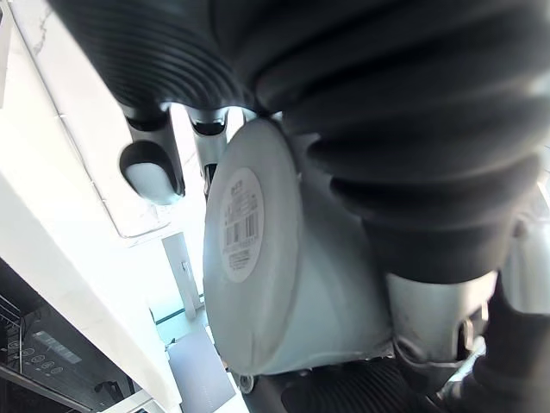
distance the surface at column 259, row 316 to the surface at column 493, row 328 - 0.07 m
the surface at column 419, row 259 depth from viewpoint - 0.06 m
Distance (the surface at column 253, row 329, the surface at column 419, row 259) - 0.05 m
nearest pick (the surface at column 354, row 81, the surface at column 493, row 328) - the surface at column 354, row 81
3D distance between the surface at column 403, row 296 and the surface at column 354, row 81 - 0.06 m
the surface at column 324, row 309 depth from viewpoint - 0.07 m
